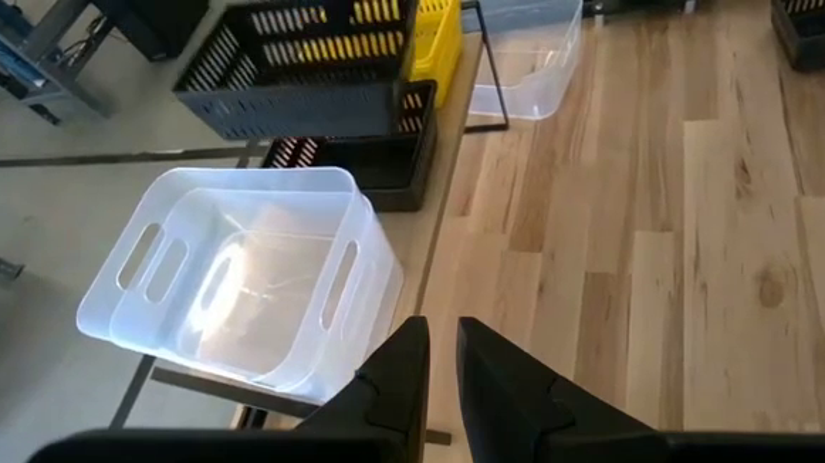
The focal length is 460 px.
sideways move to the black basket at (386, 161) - Left by 0.032 m
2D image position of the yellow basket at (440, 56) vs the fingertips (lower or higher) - Higher
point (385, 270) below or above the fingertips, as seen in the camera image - Above
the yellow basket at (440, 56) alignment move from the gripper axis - Right by 0.018 m / up by 0.087 m
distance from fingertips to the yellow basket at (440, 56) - 0.359 m
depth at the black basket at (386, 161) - 0.437 m
